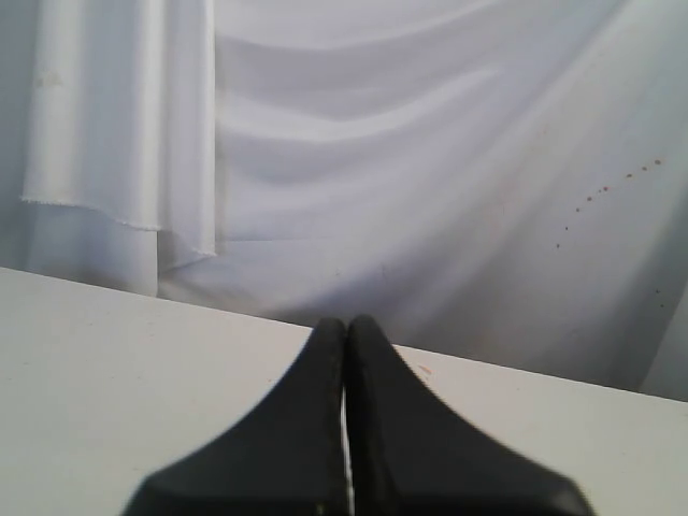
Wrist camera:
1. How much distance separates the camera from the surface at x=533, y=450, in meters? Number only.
0.534
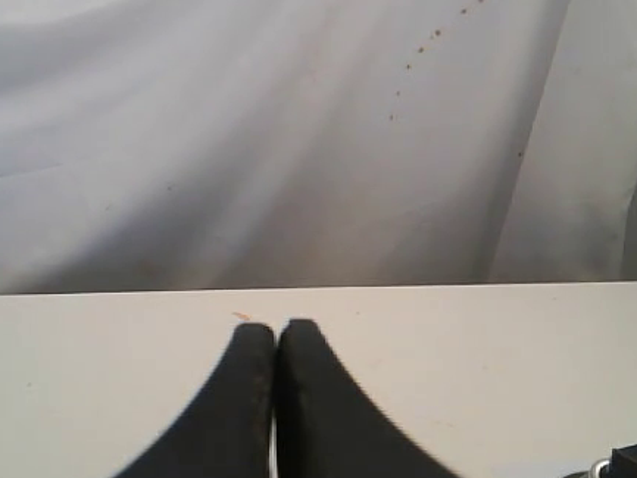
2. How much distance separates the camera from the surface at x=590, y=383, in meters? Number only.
0.636
